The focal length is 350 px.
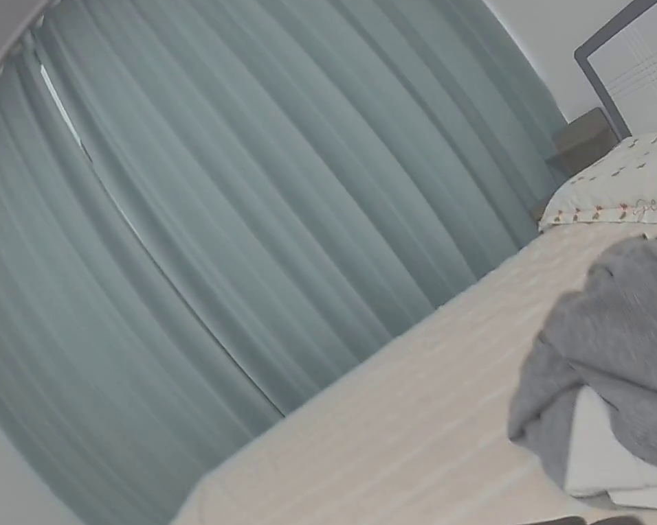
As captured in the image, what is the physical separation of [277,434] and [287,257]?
2.209ft

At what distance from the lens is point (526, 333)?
19.32 inches

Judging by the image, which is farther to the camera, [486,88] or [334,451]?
[486,88]

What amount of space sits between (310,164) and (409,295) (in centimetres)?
62.4

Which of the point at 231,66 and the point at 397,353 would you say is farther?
the point at 231,66

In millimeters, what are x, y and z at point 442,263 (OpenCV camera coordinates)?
(427, -5, 1330)

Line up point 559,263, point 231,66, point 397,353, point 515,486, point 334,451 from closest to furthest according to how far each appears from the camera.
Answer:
point 515,486 → point 334,451 → point 559,263 → point 397,353 → point 231,66

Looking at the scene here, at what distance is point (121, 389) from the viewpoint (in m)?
1.550

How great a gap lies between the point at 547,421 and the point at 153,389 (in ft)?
5.469

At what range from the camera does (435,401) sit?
1.657 ft

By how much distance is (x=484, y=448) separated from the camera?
0.318 meters

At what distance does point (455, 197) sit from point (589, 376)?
1192 millimetres

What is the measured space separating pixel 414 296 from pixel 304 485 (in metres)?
0.922

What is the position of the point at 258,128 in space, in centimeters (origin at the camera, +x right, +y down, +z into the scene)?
(-27.8, -52.0, 143.0)

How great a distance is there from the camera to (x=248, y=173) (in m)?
1.439

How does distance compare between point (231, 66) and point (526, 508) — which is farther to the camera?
point (231, 66)

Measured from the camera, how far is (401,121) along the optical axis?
135.2 centimetres

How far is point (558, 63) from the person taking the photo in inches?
44.35

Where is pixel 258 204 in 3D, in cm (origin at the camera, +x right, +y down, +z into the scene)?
(-26.9, -22.6, 143.5)

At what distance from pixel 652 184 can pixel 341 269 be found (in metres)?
1.055

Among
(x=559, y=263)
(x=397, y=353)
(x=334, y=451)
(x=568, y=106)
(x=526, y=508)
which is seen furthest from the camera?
(x=568, y=106)

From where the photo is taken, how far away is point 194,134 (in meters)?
1.471

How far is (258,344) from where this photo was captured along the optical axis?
56.89 inches
